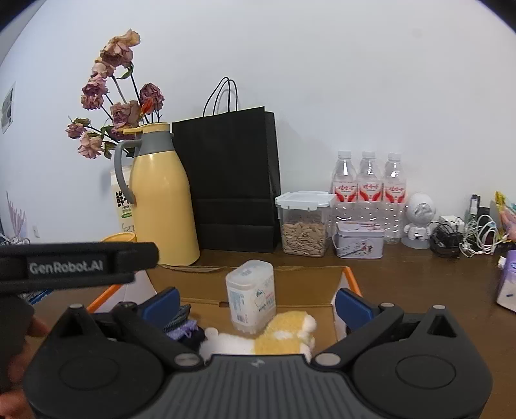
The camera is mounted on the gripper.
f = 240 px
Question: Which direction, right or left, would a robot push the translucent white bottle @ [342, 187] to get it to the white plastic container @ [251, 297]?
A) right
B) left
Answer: B

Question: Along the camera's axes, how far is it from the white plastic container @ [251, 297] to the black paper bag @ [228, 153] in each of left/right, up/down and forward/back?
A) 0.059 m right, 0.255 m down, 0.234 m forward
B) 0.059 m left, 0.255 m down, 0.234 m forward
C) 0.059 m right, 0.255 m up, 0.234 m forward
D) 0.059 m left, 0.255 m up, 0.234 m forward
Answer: D

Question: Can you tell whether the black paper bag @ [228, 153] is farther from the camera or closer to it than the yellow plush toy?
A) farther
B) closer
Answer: A

